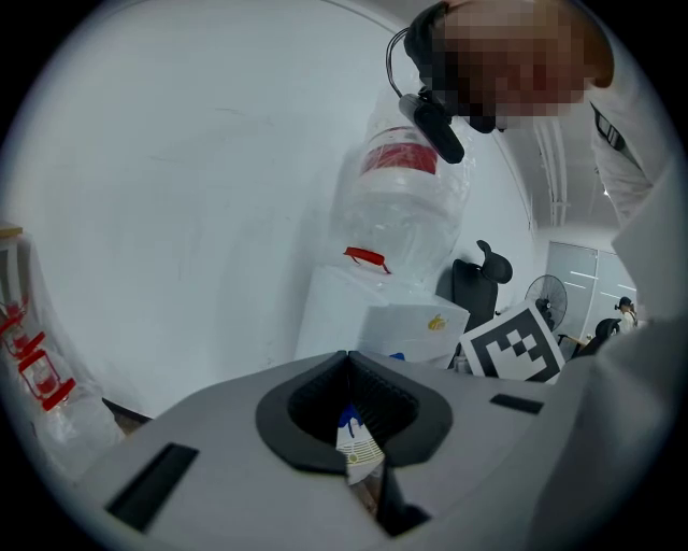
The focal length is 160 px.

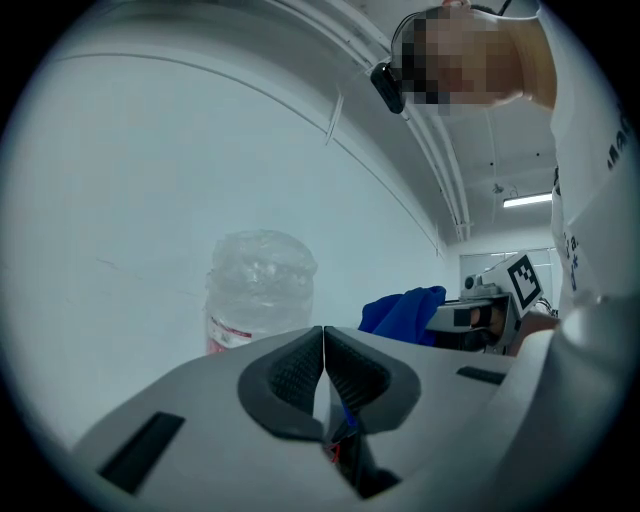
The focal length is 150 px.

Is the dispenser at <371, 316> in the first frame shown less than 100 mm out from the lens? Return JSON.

{"value": false}

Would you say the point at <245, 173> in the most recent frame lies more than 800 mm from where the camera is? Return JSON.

{"value": false}

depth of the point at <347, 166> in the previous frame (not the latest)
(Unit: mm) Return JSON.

{"value_mm": 398}

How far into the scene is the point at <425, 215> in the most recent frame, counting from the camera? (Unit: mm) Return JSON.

{"value_mm": 1794}

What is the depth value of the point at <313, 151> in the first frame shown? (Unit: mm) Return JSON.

{"value_mm": 355}

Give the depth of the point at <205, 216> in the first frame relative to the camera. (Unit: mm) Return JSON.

{"value_mm": 291}

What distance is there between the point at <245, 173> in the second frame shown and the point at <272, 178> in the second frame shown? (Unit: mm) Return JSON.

{"value_mm": 107}

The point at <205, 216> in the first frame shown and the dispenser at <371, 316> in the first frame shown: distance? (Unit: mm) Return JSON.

{"value_mm": 406}

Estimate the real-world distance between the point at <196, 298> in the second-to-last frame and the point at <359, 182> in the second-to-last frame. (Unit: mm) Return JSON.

{"value_mm": 459}

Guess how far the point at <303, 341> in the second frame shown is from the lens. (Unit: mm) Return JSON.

{"value_mm": 67}

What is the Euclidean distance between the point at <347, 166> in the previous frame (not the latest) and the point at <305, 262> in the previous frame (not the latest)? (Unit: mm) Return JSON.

{"value_mm": 286}

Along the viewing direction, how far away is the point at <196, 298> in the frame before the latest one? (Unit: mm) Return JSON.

{"value_mm": 312}

